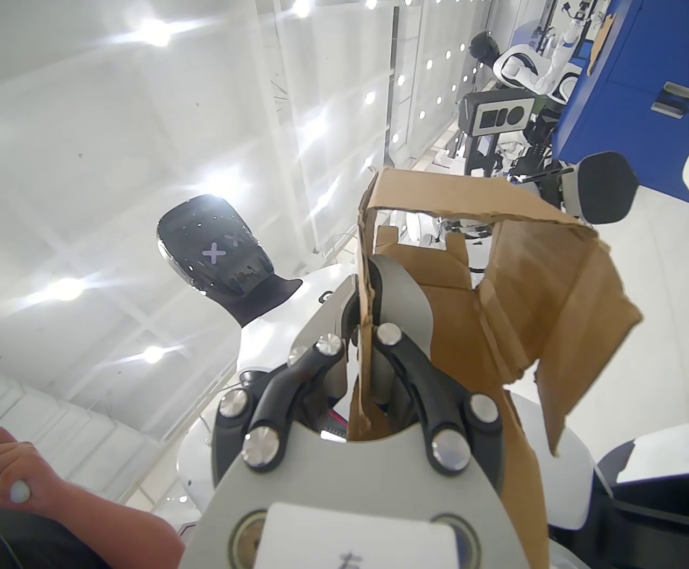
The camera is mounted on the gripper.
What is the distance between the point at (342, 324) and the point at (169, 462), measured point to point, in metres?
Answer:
roughly 6.041 m
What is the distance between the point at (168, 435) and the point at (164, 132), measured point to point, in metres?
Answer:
roughly 4.864 m
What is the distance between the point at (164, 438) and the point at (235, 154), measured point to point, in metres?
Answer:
roughly 4.934 m
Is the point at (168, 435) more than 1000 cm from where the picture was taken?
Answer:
no
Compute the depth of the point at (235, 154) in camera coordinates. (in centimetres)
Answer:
roughly 349.8 cm
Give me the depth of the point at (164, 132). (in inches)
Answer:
roughly 110.6 in
